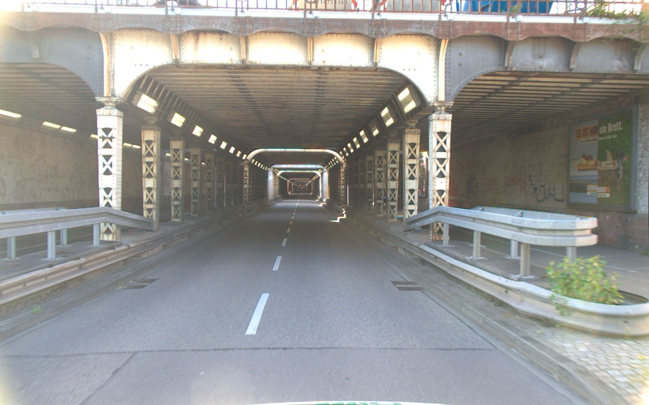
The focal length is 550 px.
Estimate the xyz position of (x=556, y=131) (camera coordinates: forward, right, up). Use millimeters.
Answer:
(20374, 8462, 2429)

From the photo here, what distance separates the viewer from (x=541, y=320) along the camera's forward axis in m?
6.60

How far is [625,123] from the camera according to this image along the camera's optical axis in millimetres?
15710

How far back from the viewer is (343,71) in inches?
532

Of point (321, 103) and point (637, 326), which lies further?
point (321, 103)

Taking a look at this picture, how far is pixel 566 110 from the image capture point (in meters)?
19.1

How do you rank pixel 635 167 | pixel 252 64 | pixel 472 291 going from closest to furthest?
pixel 472 291 → pixel 252 64 → pixel 635 167

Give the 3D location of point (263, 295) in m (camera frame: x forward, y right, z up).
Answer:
(9.02, -1.10, -1.53)

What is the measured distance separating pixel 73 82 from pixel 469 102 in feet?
39.8

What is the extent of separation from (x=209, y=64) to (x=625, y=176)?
11954mm

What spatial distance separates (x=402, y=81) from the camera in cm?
1474

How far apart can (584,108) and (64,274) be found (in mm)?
16429

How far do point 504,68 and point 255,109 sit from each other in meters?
9.89

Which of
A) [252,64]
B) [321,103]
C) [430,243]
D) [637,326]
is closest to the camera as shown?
[637,326]

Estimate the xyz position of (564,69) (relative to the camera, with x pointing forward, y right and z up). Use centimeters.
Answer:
(1328, 572, 301)

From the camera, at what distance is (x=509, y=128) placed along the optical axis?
81.2 ft

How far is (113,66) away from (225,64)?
8.53 ft

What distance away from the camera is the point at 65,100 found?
1769 cm

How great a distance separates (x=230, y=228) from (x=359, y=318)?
19735mm

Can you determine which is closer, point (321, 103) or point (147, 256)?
point (147, 256)

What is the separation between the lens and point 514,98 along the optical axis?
17.2 meters

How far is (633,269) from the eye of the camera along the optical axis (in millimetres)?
11381

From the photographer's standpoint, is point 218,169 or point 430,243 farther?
point 218,169
